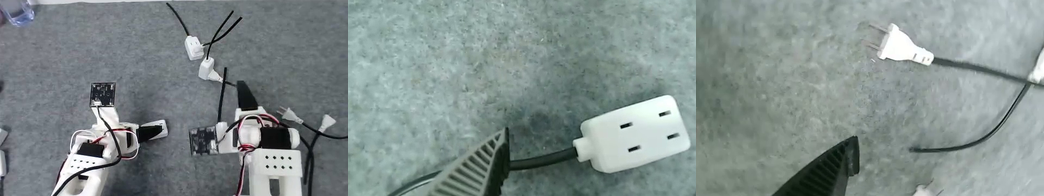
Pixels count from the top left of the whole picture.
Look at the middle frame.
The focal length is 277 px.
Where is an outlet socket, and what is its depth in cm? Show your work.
Position in the image: (631, 134)
Edges: (577, 154), (683, 119)
Apparent size = sqrt((683 - 577)^2 + (154 - 119)^2) = 112 px
Physical size: about 5.7 cm
Depth = focal length * physical size / apparent size = 277 * 5.7 / 112 = 14.1 cm
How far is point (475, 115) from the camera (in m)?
0.152
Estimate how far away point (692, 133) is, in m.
0.164
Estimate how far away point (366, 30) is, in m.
0.153
